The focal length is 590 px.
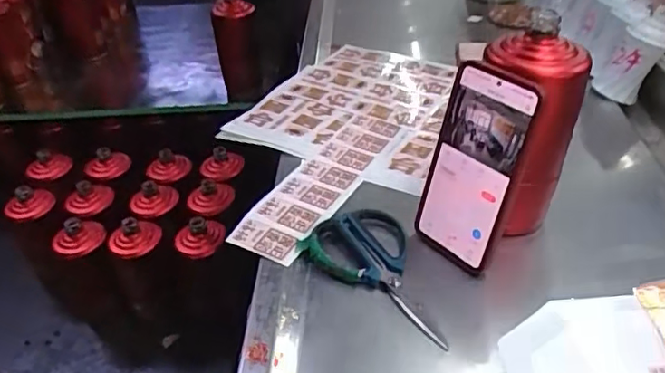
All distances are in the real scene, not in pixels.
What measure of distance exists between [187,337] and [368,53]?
0.528m

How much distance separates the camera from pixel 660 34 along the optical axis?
0.749m

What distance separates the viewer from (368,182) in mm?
619

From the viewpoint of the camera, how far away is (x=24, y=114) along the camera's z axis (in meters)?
1.201

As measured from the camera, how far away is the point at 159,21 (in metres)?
1.533

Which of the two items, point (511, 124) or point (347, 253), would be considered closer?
point (511, 124)

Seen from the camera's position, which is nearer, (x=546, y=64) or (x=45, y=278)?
(x=546, y=64)

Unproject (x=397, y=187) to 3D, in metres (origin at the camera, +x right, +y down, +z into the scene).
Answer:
(0.068, 0.001, 0.617)

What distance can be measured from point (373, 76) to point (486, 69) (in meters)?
0.368

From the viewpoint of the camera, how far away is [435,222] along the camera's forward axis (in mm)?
525

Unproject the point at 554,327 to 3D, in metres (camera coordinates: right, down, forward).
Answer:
(0.158, 0.100, 0.417)

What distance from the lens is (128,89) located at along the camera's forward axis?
1513 millimetres

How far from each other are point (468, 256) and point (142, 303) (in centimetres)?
61.8

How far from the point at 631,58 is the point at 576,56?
352mm

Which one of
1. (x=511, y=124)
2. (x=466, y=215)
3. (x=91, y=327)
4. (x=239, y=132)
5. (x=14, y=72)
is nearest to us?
(x=511, y=124)

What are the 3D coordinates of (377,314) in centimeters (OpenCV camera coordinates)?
(3.6, 10.4, 47.4)

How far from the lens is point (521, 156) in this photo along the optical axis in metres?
0.457

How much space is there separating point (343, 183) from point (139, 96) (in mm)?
1050

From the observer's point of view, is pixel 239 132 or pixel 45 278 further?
pixel 45 278

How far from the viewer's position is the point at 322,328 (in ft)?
1.543

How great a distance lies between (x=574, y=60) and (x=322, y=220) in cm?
26.0

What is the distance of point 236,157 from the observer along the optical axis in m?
1.022

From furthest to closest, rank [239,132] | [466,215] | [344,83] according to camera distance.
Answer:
[344,83], [239,132], [466,215]
